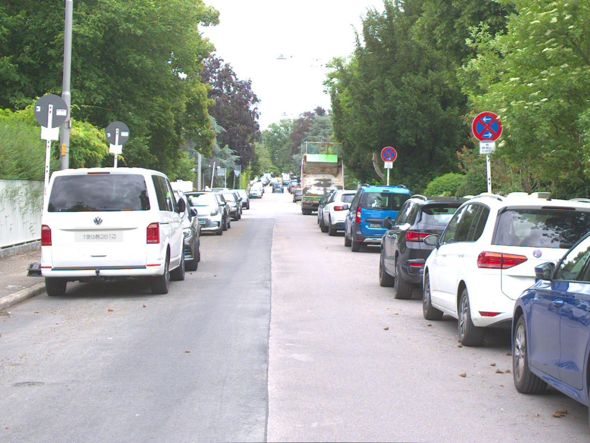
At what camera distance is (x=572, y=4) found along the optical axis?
23.1 metres

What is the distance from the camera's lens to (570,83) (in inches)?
903

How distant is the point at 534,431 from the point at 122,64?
3328 centimetres

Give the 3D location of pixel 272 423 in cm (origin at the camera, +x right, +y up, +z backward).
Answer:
(-15, -138, -868)

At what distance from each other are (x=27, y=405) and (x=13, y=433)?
127 cm

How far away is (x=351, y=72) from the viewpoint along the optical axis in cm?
5965

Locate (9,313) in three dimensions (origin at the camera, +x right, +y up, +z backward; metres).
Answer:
(-3.77, -1.21, -16.75)

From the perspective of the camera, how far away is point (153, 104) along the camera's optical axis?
136ft

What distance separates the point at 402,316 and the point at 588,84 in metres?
8.39

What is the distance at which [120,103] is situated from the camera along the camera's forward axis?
128 ft

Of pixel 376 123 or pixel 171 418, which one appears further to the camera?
pixel 376 123

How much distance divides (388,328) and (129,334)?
317cm

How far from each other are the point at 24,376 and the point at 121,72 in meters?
29.9

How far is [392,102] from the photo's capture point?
57611 mm

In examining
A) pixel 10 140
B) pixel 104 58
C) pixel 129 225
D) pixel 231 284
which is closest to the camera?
pixel 129 225

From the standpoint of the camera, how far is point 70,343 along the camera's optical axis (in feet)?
43.5

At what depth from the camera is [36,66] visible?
128 feet

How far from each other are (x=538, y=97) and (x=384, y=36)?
37.0 m

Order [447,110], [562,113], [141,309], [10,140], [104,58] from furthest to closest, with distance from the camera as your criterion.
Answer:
[447,110], [104,58], [10,140], [562,113], [141,309]

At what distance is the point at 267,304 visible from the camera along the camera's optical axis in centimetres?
1790

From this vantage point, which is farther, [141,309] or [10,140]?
[10,140]

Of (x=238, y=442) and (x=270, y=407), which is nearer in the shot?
(x=238, y=442)

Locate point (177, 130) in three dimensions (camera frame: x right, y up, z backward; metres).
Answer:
(-4.69, 3.60, -50.65)
